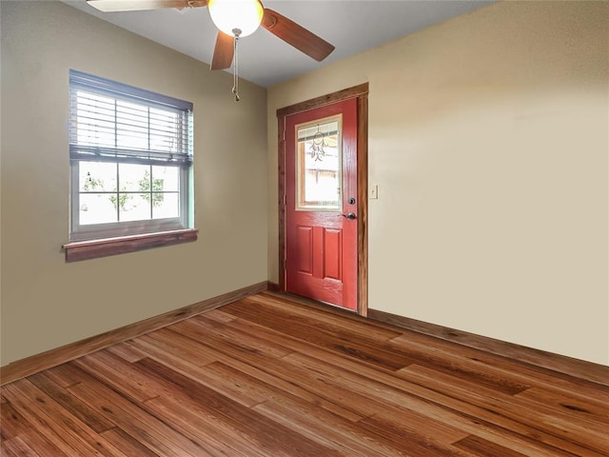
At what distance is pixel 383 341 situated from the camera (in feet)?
8.93

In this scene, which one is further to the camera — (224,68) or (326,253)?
(326,253)

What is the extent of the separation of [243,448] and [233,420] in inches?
8.4

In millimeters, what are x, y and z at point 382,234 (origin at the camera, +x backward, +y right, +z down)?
(-3121, 665, 53)

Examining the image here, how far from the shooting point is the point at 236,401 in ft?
6.31

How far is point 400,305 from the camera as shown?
303 cm

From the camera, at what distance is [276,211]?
4047 mm

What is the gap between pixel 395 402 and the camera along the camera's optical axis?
1907 millimetres

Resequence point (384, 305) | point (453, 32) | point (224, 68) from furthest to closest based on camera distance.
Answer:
point (384, 305)
point (453, 32)
point (224, 68)

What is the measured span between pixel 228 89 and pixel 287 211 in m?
1.36

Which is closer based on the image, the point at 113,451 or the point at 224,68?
the point at 113,451

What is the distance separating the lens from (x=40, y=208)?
89.5 inches

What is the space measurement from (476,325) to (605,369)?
728mm

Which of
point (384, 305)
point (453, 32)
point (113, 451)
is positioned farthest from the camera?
point (384, 305)

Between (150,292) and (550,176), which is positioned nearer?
(550,176)

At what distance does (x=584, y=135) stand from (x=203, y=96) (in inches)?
114

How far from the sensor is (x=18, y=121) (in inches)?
85.0

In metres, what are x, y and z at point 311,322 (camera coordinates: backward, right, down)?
(-3.13, 0.06, 0.81)

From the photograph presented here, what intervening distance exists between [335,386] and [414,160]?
1793mm

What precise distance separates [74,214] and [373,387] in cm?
226

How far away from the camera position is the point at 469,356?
8.08ft

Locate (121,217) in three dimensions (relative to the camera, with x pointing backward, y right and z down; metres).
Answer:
(-2.80, -1.41, -0.08)

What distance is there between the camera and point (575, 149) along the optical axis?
7.12 ft
